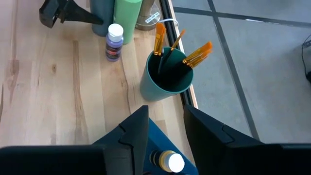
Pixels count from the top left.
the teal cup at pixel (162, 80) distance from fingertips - 8.9 inches.
